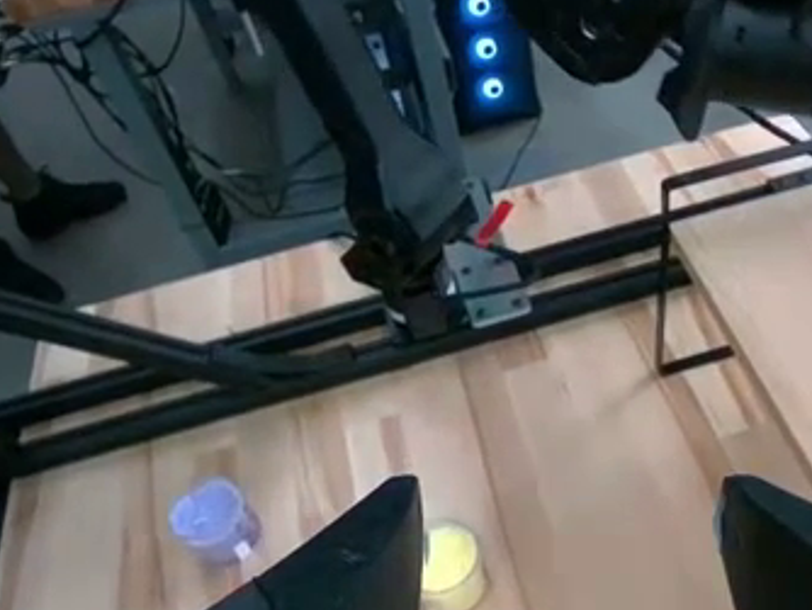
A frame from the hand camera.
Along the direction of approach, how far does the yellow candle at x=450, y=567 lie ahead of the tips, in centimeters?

32.6 centimeters

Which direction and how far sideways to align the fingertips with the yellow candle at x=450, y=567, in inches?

Left by 2.0 inches

